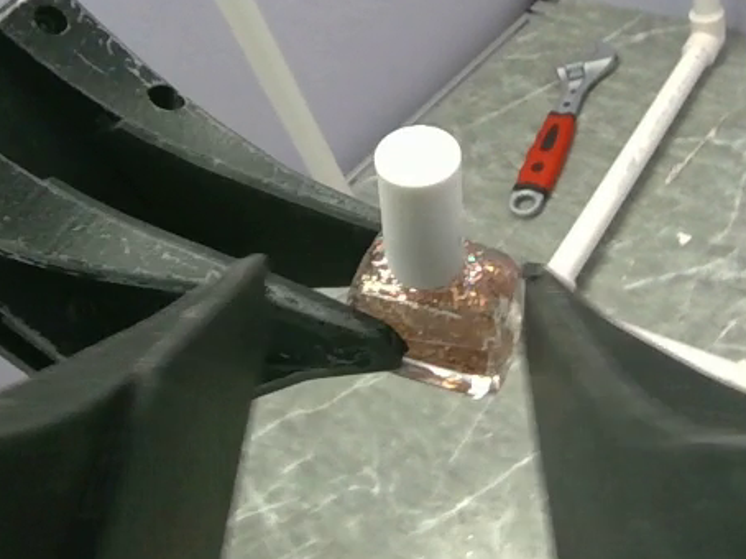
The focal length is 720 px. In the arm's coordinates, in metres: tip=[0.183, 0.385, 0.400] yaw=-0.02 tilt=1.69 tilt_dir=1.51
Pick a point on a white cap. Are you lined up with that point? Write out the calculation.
White cap: pixel (419, 150)
Where the gripper would land if lowered straight down: (387, 273)
Error right in the image ≈ 0.016 m
Error up in the image ≈ 0.002 m
Image right, in the arm's axes = (cos(yaw), sin(yaw)) = (cos(-0.02), sin(-0.02)) = (1.000, -0.020)
Image up, in the arm's axes = (-sin(yaw), cos(yaw)) = (0.020, 1.000)
Move = error right * image right + error up * image up = 0.016 * (1.000, -0.020) + 0.002 * (0.020, 1.000) = (0.016, 0.002) m
Goal = tip + move = (0.183, 0.385) + (0.016, 0.002) = (0.199, 0.387) m
Length of the move = sqrt(0.016^2 + 0.002^2) = 0.016 m
Lined up (within 0.02 m)? 0.016 < 0.02, so yes
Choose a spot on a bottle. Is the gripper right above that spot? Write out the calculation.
Bottle: pixel (439, 285)
Where the gripper would land if lowered straight down: (387, 273)
Error right in the image ≈ 0.010 m
Error up in the image ≈ -0.003 m
Image right, in the arm's axes = (cos(yaw), sin(yaw)) = (cos(-0.02), sin(-0.02)) = (1.000, -0.020)
Image up, in the arm's axes = (-sin(yaw), cos(yaw)) = (0.020, 1.000)
Move = error right * image right + error up * image up = 0.010 * (1.000, -0.020) + (-0.003) * (0.020, 1.000) = (0.010, -0.003) m
Goal = tip + move = (0.183, 0.385) + (0.010, -0.003) = (0.193, 0.382) m
Length of the move = sqrt(0.010^2 + (-0.003)^2) = 0.010 m
Lined up (within 0.02 m)? 0.010 < 0.02, so yes
